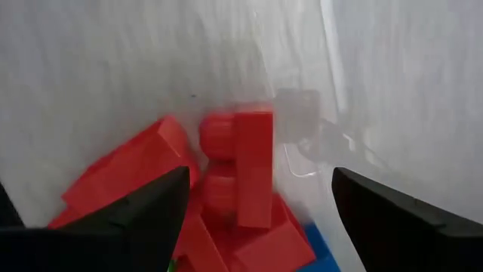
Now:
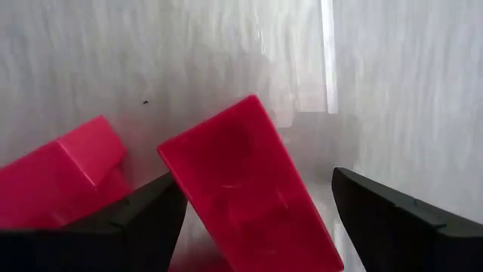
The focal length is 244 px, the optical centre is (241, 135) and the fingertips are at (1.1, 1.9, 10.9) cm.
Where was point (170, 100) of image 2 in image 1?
[211, 93]
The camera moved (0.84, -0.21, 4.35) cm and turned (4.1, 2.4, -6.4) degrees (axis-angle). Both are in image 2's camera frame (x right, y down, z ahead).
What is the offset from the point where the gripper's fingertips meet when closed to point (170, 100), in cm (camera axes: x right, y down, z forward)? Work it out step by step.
Same point in image 1: (211, 93)
Lens distortion: small
With the camera's turn undone = (211, 93) rotated by (-4.1, -2.4, 6.4) degrees = (205, 107)
Shift in x = 205 - 170 = 35 px
Pixels from centre = 205 - 241 = -36 px
Depth = (focal length * move right - pixels from centre * move ahead) / shift = (244 * 0.84 - (-36) * 4.35) / 35 = (204.96 - (-156.6)) / 35 = 361.56 / 35 = 10.3 cm
Right of the camera = (x - centre x) * depth / focal length = (170 - 241) * 10.3 / 244 = -3.0 cm
Down from the camera = (y - centre y) * depth / focal length = (100 - 135) * 10.3 / 244 = -1.5 cm
From the fingertips = (right, down, depth) - fingertips = (-3.0, -1.5, 10.3) - (1.1, 1.9, 10.9) = (-4.1, -3.4, -0.6) cm
Between the fingers? no
